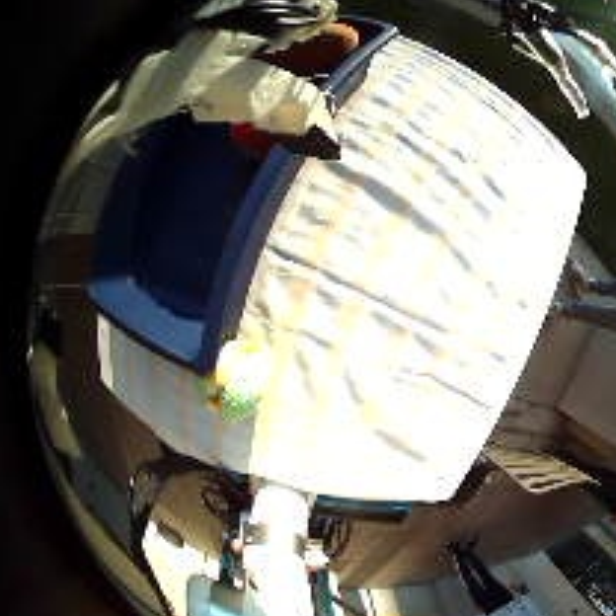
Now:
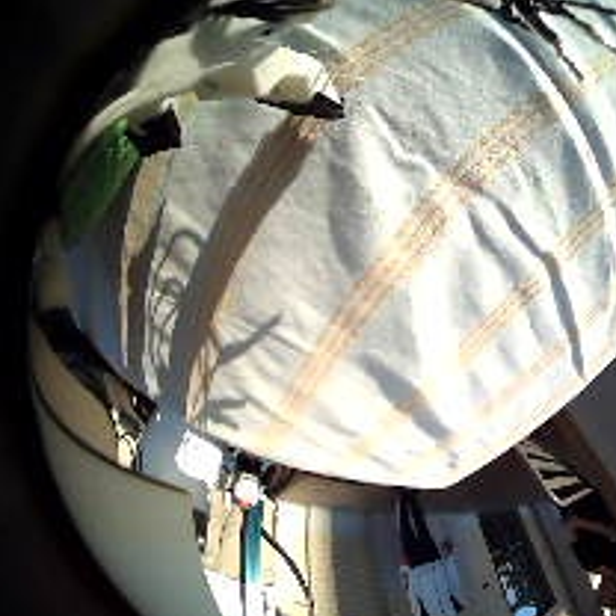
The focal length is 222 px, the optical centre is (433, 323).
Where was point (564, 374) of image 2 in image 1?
[472, 413]
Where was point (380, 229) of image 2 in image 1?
[362, 392]
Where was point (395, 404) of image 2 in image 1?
[389, 449]
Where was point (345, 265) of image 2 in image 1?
[355, 405]
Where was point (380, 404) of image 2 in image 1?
[383, 450]
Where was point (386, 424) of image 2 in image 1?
[390, 460]
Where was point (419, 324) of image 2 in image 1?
[386, 415]
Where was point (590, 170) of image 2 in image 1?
[428, 337]
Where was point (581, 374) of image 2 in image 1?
[487, 409]
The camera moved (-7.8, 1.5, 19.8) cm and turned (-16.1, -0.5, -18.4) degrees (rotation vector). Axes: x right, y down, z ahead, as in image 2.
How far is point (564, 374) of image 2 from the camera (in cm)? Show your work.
In image 1: (472, 413)
Lens distortion: too large to triangulate
Depth ~ 16.9 cm
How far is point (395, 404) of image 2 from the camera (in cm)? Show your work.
In image 1: (389, 449)
Lens distortion: too large to triangulate
Depth ~ 13.4 cm
